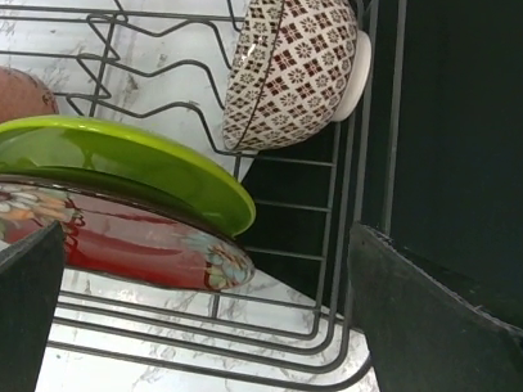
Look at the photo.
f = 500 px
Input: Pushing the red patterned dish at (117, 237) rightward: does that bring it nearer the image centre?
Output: Yes.
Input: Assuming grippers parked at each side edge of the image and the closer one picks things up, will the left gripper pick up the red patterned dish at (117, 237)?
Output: Yes.
